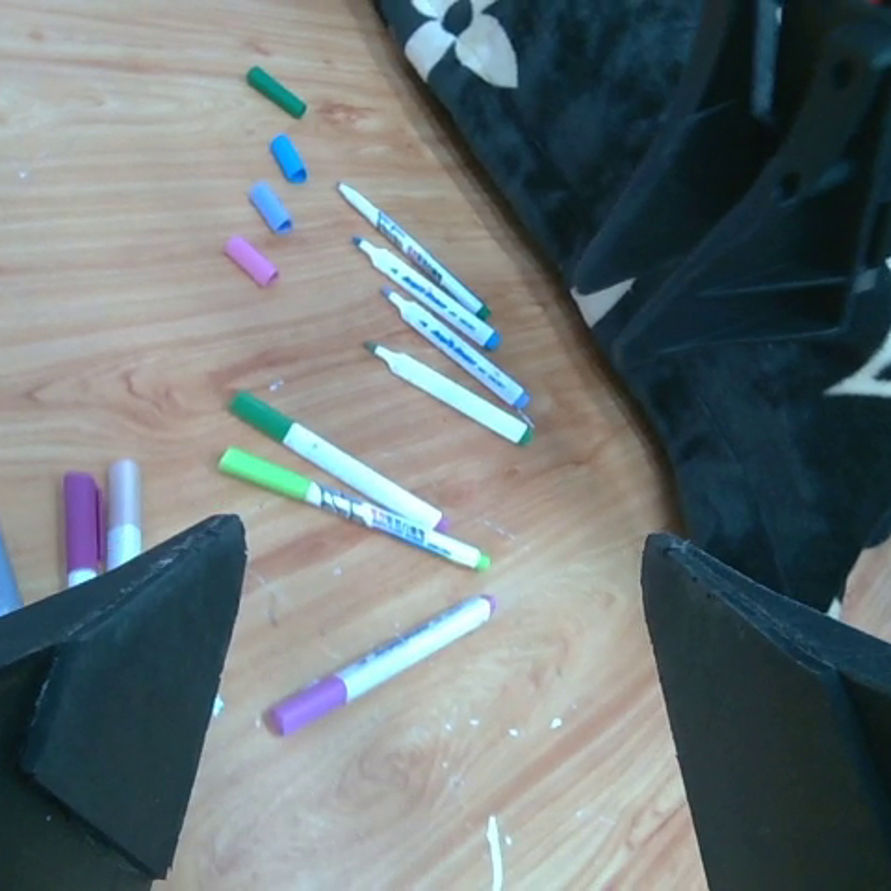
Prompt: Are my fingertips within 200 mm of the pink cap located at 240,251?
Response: No.

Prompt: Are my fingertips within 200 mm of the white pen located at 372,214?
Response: No.

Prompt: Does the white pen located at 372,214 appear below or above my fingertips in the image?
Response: Above.

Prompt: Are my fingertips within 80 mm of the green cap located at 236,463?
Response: No.

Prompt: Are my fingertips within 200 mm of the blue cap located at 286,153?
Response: No.

